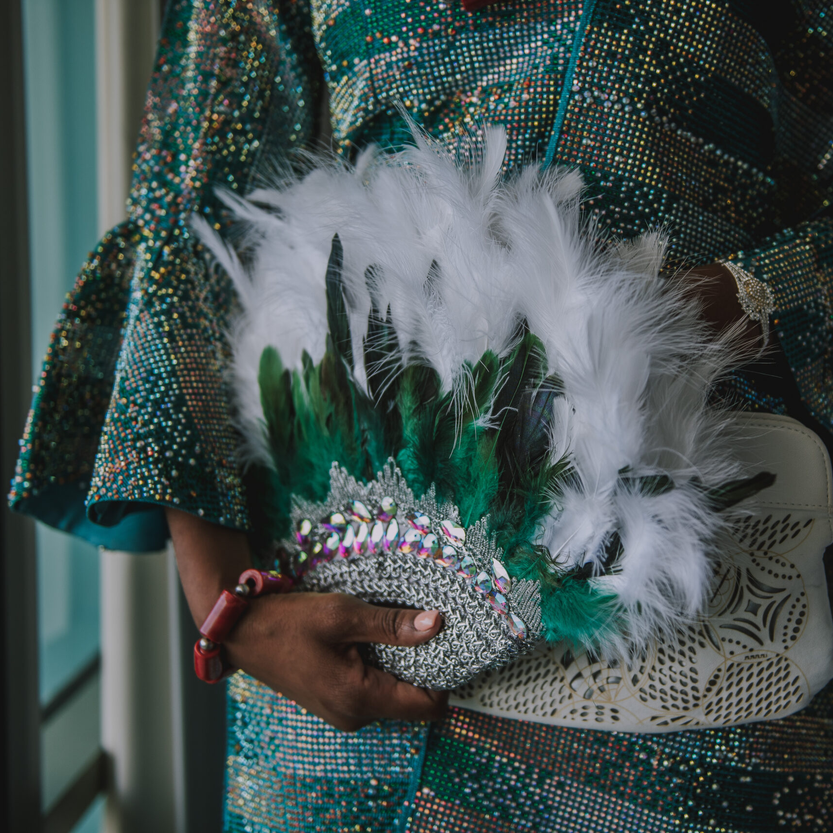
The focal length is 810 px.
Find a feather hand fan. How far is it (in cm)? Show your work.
Position in the image: (478, 408)
Edges: (274, 193), (678, 622)
Apparent span = √((678 − 274)² + (622 − 193)²) = 589 px
Physical span ≈ 30.1 cm
Depth = focal length × physical span / apparent span = 810 × 30.1 / 589 = 41.4 cm
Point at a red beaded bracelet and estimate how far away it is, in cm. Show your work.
Position in the image: (229, 619)
Edges: (196, 675), (264, 570)
Apparent span = √((264 − 196)² + (675 − 570)²) = 125 px
Physical span ≈ 7.2 cm
Depth = focal length × physical span / apparent span = 810 × 7.2 / 125 = 46.7 cm
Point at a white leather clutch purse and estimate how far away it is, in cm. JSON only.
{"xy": [724, 642], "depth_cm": 43.0}
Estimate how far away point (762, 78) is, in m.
0.512
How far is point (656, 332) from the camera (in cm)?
38.3
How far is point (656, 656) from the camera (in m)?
0.429
